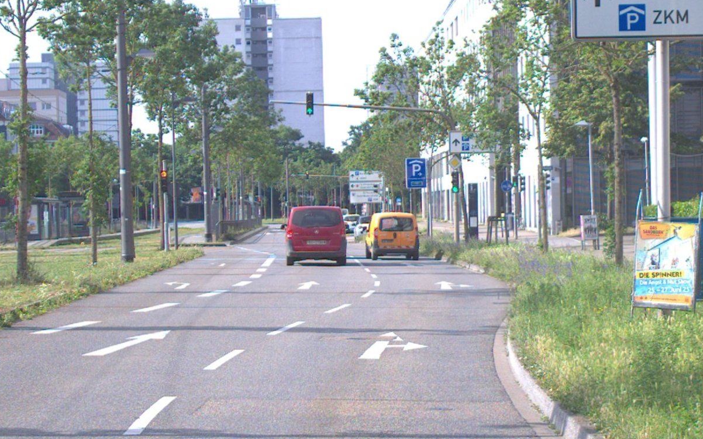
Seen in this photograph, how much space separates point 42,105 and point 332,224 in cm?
2298

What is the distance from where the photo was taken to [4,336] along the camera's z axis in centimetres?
2477

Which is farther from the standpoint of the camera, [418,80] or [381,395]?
[418,80]

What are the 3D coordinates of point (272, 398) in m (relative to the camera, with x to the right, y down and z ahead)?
(-0.66, 1.49, 16.67)

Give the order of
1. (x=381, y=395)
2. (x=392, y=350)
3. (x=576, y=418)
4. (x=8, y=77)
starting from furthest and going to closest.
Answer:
(x=8, y=77) → (x=392, y=350) → (x=381, y=395) → (x=576, y=418)

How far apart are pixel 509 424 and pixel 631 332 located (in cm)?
438

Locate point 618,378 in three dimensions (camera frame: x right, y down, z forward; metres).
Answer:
(2.01, 1.18, 15.03)

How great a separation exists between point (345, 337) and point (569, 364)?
8.23 meters

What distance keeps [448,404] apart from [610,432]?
3708 mm

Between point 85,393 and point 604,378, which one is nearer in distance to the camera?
point 604,378

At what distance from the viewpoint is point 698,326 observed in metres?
18.8

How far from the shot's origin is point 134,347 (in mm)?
22568

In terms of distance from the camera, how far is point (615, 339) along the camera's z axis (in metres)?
19.0

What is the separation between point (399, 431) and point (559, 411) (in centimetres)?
180

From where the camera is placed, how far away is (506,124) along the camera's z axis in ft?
248

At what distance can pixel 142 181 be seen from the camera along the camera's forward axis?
192 feet

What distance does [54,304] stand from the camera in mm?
31272

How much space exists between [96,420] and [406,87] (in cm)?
6476

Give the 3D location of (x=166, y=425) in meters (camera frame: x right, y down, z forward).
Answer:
(-1.33, 1.48, 14.40)

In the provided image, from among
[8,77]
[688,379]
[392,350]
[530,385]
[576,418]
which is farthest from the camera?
[8,77]

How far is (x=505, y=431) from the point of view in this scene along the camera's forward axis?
1450cm

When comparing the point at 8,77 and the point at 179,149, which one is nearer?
the point at 8,77

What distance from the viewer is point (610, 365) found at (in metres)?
16.7
